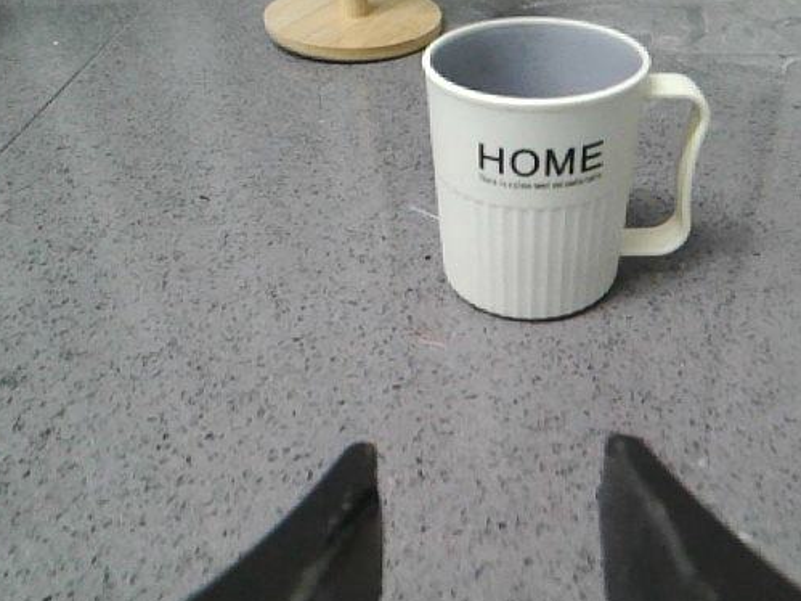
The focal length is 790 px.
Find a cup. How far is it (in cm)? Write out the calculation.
Position in the image: (504, 241)
Opposite edges: (559, 19), (587, 305)
Size in pixels = sqrt((587 - 559)^2 + (305 - 19)^2) = 287 px
True size: about 11.6 cm
Distance = focal length * true size / size in pixels = 790 * 11.6 / 287 = 31.9 cm
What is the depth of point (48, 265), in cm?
35.0
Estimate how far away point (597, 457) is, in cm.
26.4
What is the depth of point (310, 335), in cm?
31.3
